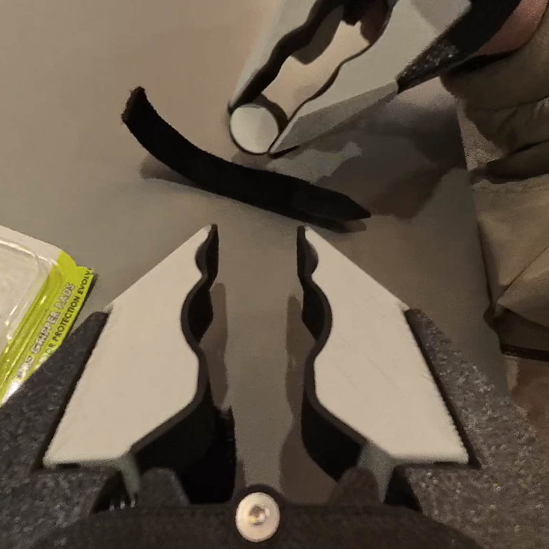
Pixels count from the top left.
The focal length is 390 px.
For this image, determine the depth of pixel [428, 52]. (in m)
0.164
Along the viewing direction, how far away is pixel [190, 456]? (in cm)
7.4
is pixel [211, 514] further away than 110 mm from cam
No.
